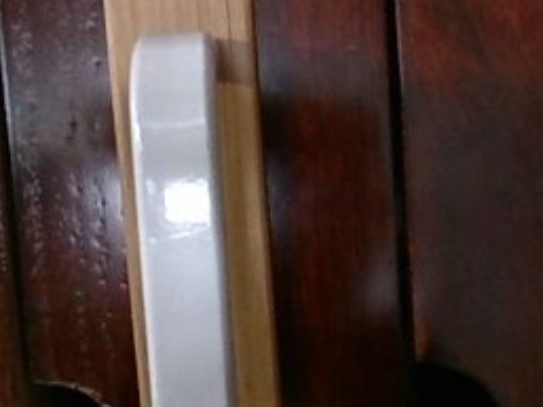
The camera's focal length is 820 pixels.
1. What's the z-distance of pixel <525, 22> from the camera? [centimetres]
I'd say 16.1cm.
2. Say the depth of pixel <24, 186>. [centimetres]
Roughly 16.8cm from the viewpoint.
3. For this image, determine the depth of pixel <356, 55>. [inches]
About 6.4in.
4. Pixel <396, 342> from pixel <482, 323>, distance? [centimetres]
Close to 1.8cm.
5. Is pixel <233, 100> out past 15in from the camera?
no
